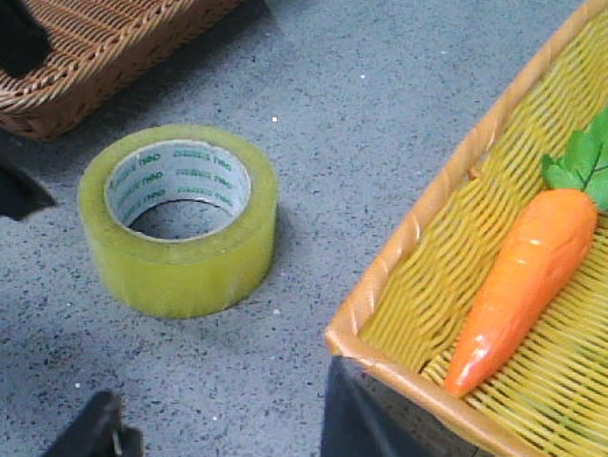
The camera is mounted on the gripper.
If a robot asked for the item further left, in the camera's view, chose wrongly, which did it take, the orange carrot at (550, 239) or the tape?

The orange carrot

Would pushing the orange carrot toward the gripper mean moving it rightward in the camera's view?

No

A person stands in front of the camera, facing it. Which of their hands, left or right, is nearer to the tape?

Right

